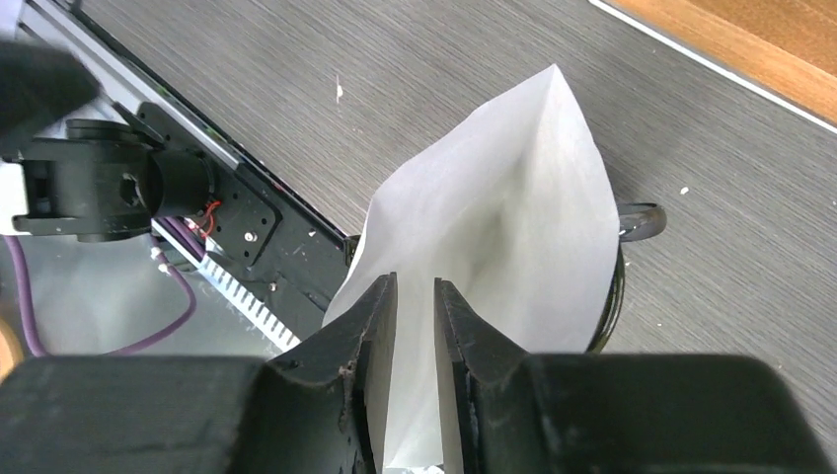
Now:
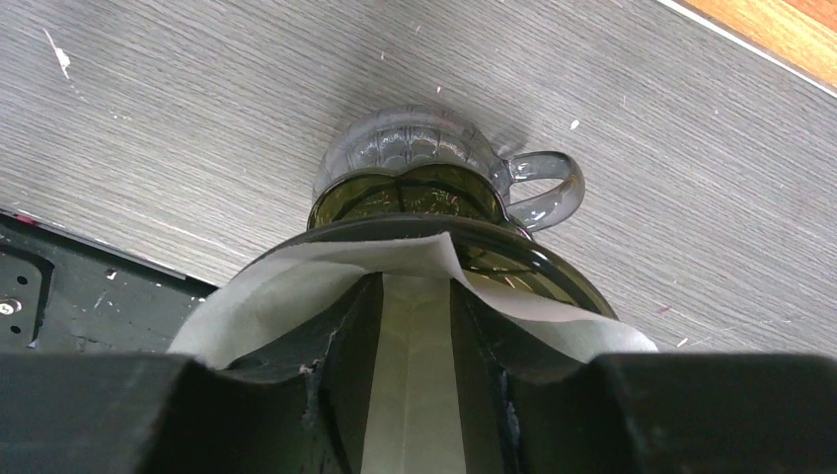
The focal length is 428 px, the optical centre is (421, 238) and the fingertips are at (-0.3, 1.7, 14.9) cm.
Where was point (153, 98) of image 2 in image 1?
[379, 121]
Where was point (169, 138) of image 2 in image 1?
[379, 148]
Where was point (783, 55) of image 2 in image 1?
out of view
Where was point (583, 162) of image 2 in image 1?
[688, 224]
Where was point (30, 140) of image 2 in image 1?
[302, 136]
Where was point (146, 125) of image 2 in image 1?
[369, 138]
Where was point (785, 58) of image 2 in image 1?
out of view
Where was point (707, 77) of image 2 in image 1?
[824, 170]
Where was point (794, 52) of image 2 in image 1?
out of view
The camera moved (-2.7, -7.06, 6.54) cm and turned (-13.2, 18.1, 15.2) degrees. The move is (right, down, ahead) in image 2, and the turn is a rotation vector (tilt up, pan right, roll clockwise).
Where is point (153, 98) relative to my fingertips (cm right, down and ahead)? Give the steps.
Same point in image 1: (379, 121)
Lens distortion: small
Without the rotation = (379, 121) rotated by (13.2, -18.1, -15.2) degrees = (170, 26)
Shift in y = 26 - 98 = -72 px
Pixels from centre = 26 - 238 = -212 px
Depth = (focal length * move down - pixels from centre * move ahead) / shift = (428 * (-7.06) - (-212) * 6.54) / (-72) = (-3021.68 - (-1386.48)) / (-72) = -1635.2 / (-72) = 22.7 cm
Right of the camera ~ -14.4 cm
Down from the camera ~ -7.5 cm
From the fingertips = (right, down, depth) - fingertips = (-14.4, -7.5, 22.7) - (-0.3, 1.7, 14.9) = (-14.1, -9.2, 7.8) cm
Between the fingers? no
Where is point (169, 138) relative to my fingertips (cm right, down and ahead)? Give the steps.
Same point in image 1: (379, 148)
Lens distortion: small
Without the rotation = (379, 148) rotated by (13.2, -18.1, -15.2) degrees = (182, 60)
Shift in y = 60 - 138 = -78 px
Pixels from centre = 60 - 238 = -178 px
Depth = (focal length * move down - pixels from centre * move ahead) / shift = (428 * (-7.06) - (-178) * 6.54) / (-78) = (-3021.68 - (-1164.12)) / (-78) = -1857.56 / (-78) = 23.8 cm
Right of the camera ~ -14.2 cm
Down from the camera ~ -5.6 cm
From the fingertips = (right, down, depth) - fingertips = (-14.2, -5.6, 23.8) - (-0.3, 1.7, 14.9) = (-13.9, -7.3, 8.9) cm
Between the fingers? no
